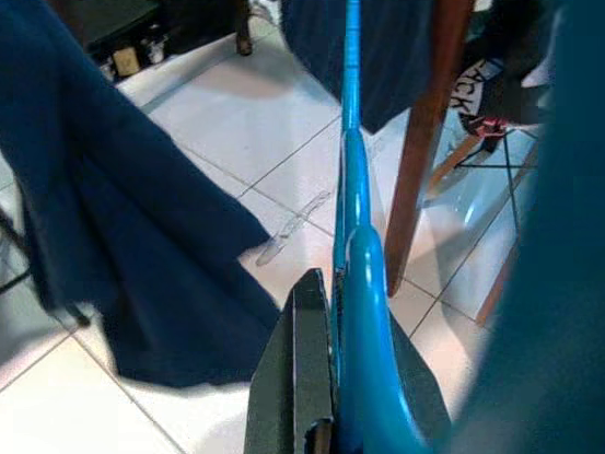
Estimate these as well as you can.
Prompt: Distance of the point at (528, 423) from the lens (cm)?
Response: 3.8 cm

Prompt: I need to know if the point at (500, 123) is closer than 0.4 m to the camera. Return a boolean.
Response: False

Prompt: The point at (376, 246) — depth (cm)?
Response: 7.5 cm

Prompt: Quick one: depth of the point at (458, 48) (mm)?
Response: 535 mm

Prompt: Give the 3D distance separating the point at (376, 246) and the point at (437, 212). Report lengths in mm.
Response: 1103 mm

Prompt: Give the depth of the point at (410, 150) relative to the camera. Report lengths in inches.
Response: 25.6 in

